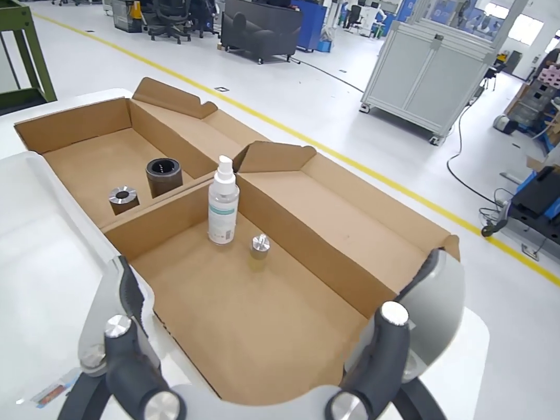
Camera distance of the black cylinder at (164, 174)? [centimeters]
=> 36.3 centimeters
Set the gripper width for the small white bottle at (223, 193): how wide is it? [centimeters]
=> 3.7 centimeters
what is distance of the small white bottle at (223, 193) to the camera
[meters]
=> 0.311 meters
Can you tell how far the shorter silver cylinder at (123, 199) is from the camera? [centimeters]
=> 36.7 centimeters
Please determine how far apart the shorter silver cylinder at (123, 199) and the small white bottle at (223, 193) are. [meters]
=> 0.167 meters
